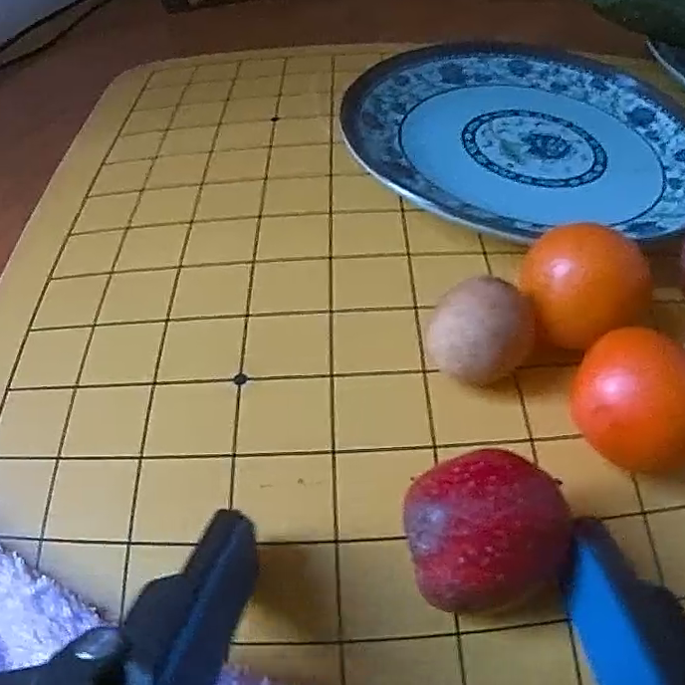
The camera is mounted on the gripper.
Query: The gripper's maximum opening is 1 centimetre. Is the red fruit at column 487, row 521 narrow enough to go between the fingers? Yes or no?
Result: No
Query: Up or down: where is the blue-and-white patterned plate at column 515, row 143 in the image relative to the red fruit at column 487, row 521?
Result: up
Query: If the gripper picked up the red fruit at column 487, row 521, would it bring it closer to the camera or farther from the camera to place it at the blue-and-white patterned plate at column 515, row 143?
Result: farther
